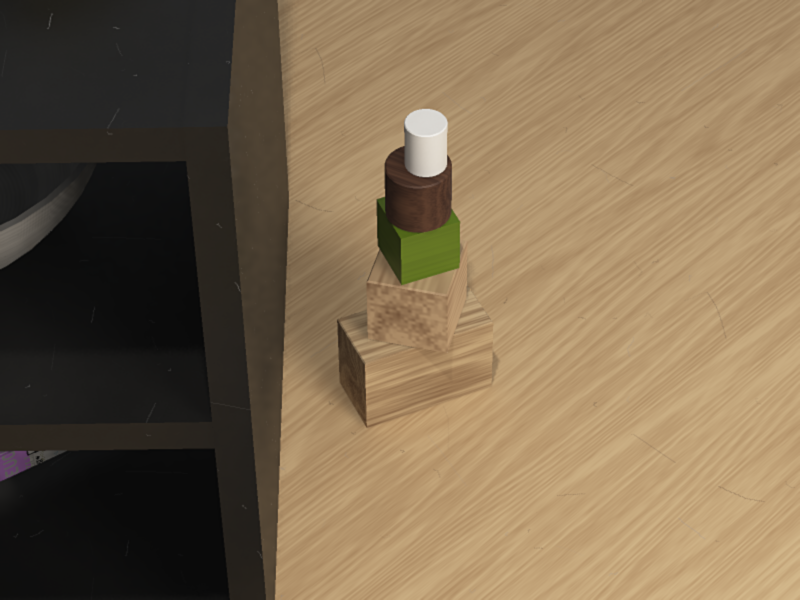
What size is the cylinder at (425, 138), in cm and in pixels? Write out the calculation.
Physical size ≈ 2.9 cm
Opposite edges: (425, 109), (425, 176)
Size in pixels = 176 - 109 = 67 px
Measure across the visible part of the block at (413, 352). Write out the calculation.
Physical size ≈ 7.7 cm
Opposite edges: (339, 377), (492, 328)
Size in pixels = √((492 - 339)² + (377 - 328)²) = 161 px
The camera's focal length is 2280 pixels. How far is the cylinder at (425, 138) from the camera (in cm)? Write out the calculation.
Depth = focal length × physical size / size in pixels = 2280 × 2.9 / 67 = 98.7 cm
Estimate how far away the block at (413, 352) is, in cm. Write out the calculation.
Depth = focal length × physical size / size in pixels = 2280 × 7.7 / 161 = 109.0 cm
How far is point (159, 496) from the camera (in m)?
1.009
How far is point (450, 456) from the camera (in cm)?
104.3
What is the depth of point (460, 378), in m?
1.061
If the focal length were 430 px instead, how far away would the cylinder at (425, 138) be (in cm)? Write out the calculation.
Depth = focal length × physical size / size in pixels = 430 × 2.9 / 67 = 18.6 cm
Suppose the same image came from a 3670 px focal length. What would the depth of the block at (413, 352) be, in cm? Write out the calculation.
Depth = focal length × physical size / size in pixels = 3670 × 7.7 / 161 = 175.5 cm
